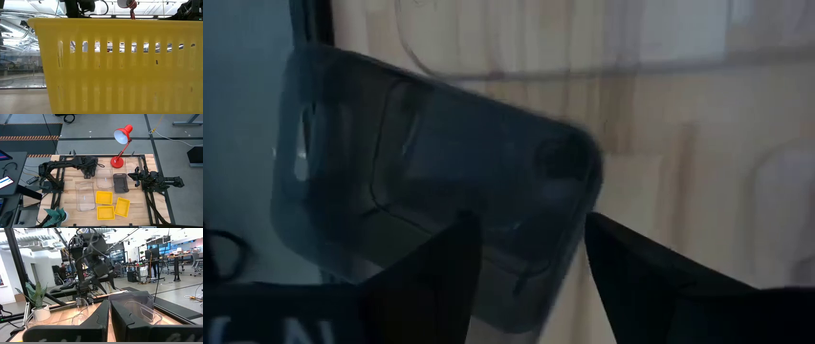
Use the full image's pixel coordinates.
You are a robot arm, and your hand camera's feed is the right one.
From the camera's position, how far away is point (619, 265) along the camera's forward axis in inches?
3.20

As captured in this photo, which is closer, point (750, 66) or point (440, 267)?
point (440, 267)

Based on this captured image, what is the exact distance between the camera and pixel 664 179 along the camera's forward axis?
22.8cm

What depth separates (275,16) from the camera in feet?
0.946

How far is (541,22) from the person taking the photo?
235mm

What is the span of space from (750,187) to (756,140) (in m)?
0.032

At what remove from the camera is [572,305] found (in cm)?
26.2

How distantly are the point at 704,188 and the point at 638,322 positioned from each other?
18.7 centimetres

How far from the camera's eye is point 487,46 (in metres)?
0.249

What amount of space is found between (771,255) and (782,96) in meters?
0.109

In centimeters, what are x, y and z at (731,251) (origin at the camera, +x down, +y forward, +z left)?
(5.6, 22.4, -16.1)

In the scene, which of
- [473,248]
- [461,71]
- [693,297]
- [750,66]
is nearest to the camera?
[693,297]

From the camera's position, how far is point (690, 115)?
0.714 feet

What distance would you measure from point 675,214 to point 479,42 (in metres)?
0.203

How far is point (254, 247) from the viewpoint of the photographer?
1.150 ft

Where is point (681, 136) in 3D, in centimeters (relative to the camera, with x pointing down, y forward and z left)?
(-2.8, 22.1, -12.2)

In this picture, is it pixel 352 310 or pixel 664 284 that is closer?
pixel 352 310

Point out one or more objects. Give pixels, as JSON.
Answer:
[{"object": "smoky translucent grey basket", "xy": [433, 172]}]
